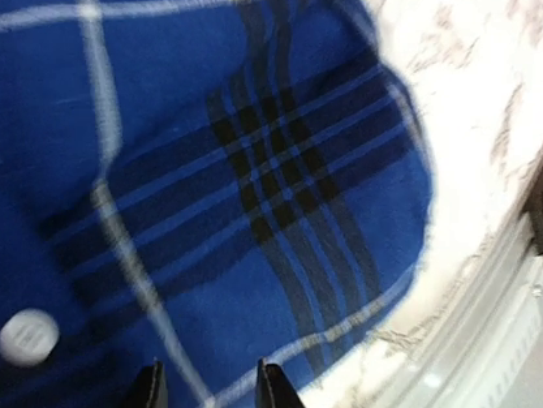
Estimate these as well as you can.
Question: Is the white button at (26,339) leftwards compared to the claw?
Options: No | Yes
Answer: Yes

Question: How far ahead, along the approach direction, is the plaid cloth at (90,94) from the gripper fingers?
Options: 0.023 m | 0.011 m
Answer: 0.023 m

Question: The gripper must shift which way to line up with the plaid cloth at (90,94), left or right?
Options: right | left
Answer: left

